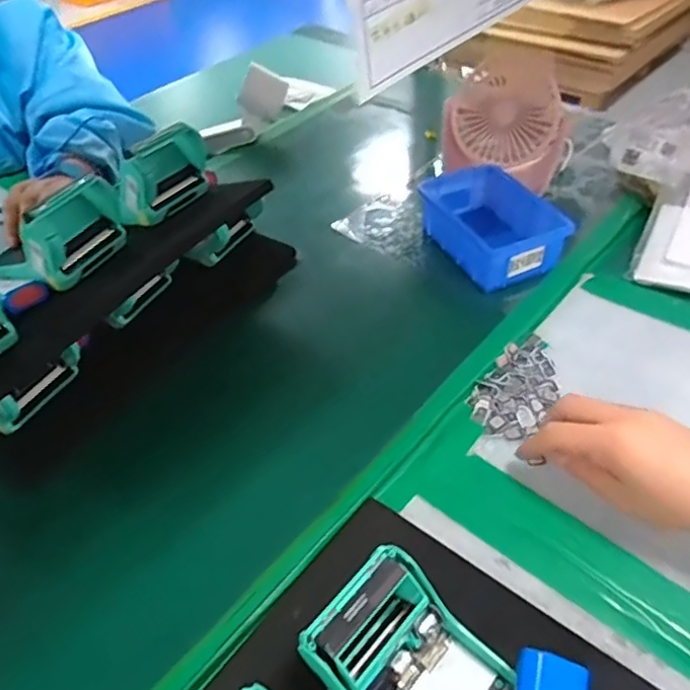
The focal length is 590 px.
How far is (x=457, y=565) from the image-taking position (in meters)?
0.398

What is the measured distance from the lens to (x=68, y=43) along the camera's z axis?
0.811 metres

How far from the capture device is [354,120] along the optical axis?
91.3cm

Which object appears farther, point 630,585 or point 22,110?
point 22,110

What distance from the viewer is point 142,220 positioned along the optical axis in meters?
0.535

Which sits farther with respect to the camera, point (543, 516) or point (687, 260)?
point (687, 260)

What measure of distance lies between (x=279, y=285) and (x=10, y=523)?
1.081 ft

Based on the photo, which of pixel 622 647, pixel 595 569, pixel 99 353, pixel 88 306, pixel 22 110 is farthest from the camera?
pixel 22 110

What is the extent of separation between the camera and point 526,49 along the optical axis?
2.578 metres

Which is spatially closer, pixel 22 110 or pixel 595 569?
pixel 595 569

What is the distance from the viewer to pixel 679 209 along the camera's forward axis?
63.9 cm

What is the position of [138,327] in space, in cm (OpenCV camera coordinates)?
(-21.0, -1.7, 59.9)

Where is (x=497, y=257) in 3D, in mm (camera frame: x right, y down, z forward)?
(149, -85, 581)

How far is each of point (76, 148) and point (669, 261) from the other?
667 millimetres

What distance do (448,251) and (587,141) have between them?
31.6 centimetres

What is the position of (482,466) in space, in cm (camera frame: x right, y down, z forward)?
(10.7, 9.5, 46.1)

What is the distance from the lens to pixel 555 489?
445 mm

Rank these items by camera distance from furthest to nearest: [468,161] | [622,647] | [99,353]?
[468,161] > [99,353] > [622,647]

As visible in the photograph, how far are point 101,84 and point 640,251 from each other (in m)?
0.713

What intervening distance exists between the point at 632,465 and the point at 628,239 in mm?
350

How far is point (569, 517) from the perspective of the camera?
42.6 cm

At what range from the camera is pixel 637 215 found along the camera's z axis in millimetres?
678

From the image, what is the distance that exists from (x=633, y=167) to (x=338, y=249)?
13.93 inches
